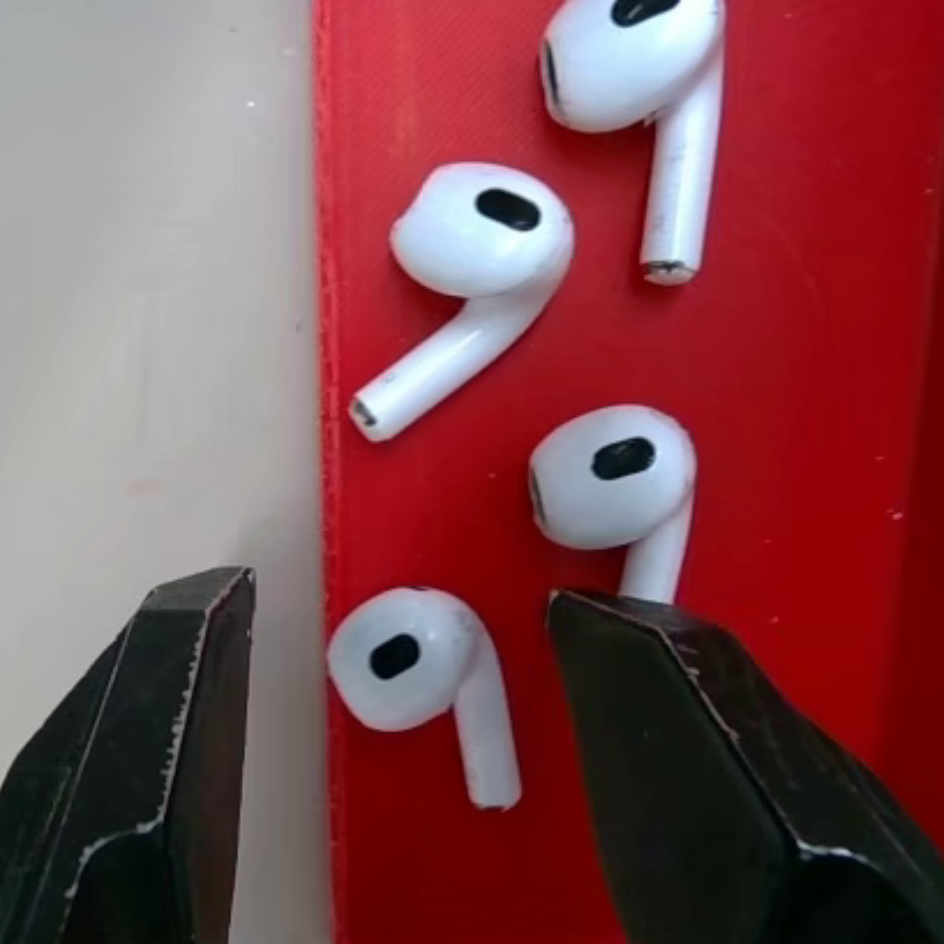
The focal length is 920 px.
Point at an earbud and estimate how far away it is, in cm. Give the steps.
Pixel: (411, 656)
Edge pixels: (348, 616), (511, 734)
Span in pixels = sqrt((511 - 348)^2 + (734 - 616)^2) = 201 px
Real span ≈ 2.3 cm
Distance from the camera = focal length * real span / span in pixels = 920 * 2.3 / 201 = 10.5 cm
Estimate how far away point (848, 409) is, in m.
0.106
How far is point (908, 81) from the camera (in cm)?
10.0
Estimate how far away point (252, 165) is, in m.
0.102
